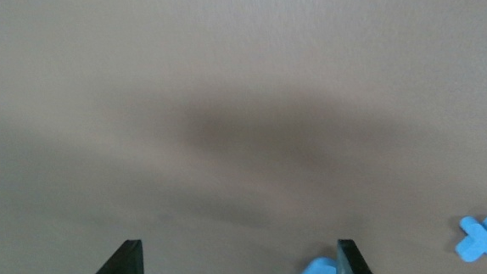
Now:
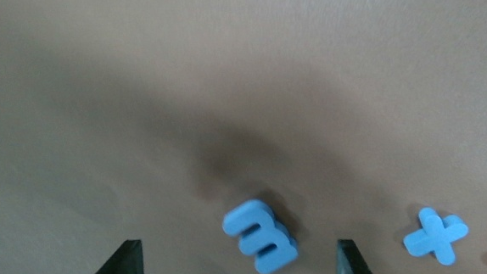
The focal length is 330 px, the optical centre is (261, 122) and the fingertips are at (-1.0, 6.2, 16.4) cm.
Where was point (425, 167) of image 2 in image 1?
[457, 173]
